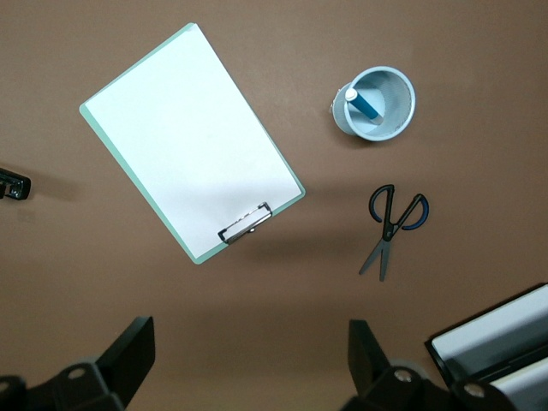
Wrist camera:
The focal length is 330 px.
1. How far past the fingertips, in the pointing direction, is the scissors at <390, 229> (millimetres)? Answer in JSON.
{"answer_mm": 376}
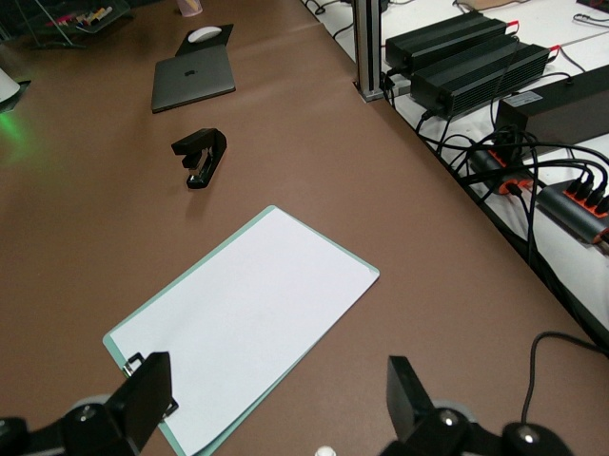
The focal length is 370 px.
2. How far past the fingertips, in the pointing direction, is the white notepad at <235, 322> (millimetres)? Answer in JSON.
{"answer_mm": 294}
